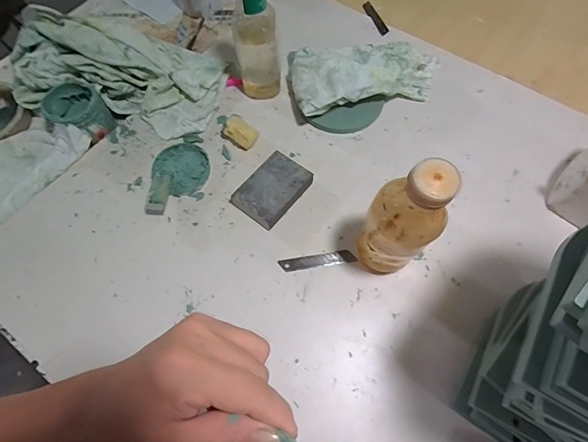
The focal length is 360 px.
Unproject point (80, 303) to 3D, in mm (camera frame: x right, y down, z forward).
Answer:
(-278, 107, 467)

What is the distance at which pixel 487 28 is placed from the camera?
0.66m

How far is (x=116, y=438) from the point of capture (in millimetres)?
181

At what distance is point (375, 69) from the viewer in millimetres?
531

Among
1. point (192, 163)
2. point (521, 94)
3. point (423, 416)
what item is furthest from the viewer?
point (521, 94)

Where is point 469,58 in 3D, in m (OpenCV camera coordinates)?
(0.308, -0.284, 0.628)

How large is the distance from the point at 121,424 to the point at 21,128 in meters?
0.57

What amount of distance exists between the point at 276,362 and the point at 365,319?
0.395 feet

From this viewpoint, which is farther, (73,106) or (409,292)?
(73,106)

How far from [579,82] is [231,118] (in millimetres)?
578

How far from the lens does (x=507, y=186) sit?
0.52m

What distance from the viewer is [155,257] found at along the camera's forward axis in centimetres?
47.7

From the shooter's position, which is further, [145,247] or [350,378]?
[145,247]

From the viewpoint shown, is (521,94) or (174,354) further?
(521,94)

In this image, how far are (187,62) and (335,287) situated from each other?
0.44 metres

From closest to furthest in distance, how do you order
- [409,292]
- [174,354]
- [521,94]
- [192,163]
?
[174,354] → [409,292] → [192,163] → [521,94]

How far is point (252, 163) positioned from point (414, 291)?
0.952 feet

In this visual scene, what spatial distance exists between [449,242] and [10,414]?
484 millimetres

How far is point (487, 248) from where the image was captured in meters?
0.48

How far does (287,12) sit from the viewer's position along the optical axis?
679 millimetres

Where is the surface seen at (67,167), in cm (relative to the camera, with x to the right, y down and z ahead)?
(-33.4, -7.9, 52.8)

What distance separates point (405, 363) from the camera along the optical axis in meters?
0.42

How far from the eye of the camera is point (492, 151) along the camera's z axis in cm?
54.2
